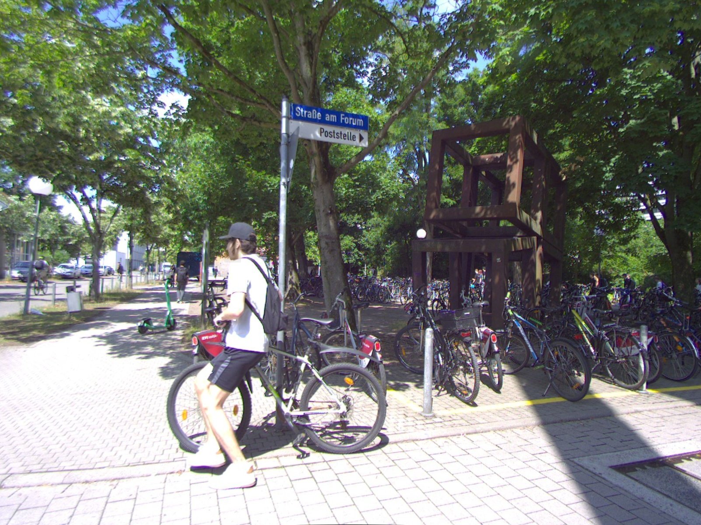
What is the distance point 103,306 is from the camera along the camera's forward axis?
15.9 m

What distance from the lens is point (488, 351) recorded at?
796 cm

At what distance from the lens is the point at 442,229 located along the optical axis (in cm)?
1136

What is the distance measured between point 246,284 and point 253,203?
53.3 ft

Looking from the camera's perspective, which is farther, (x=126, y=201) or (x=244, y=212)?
(x=126, y=201)

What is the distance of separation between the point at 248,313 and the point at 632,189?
26.0 feet

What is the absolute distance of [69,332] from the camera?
9.91m

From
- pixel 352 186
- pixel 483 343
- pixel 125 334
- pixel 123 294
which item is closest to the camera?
pixel 483 343

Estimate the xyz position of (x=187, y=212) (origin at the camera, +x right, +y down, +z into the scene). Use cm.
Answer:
(-1107, -325, 2937)

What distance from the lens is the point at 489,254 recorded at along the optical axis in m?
8.96

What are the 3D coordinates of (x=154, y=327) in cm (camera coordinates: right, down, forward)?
(-490, 156, 1084)

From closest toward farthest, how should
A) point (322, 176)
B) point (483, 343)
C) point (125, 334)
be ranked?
point (483, 343)
point (322, 176)
point (125, 334)

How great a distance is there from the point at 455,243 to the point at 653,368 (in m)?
4.18

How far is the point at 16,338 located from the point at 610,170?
1213cm

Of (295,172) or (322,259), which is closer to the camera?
(322,259)

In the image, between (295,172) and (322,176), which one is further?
(295,172)

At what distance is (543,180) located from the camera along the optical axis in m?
11.3

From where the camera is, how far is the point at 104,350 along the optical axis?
7898 mm

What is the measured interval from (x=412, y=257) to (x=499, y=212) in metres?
2.15

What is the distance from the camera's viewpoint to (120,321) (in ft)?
39.1

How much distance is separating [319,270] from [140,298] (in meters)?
15.3

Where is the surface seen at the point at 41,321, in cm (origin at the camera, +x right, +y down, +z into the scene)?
(-814, 149, 1140)

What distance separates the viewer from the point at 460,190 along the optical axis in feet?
39.8
